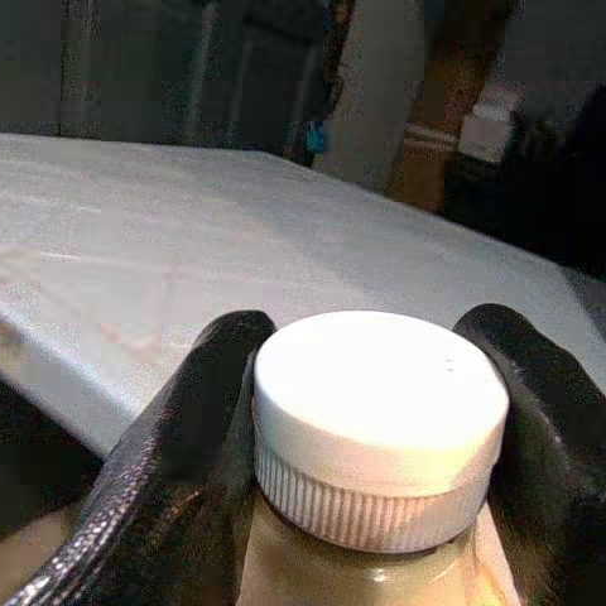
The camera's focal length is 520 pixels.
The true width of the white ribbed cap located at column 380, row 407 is 3.2 cm.
